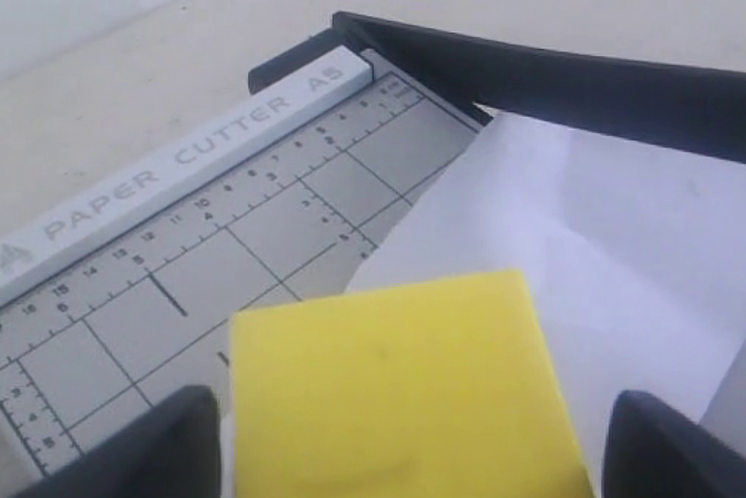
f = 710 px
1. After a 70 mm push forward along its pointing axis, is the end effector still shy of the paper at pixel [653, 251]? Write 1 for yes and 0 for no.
1
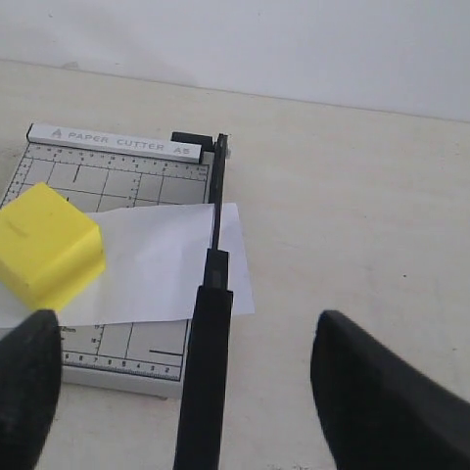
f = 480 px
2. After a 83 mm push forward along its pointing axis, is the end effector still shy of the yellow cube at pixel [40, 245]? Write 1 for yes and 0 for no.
1
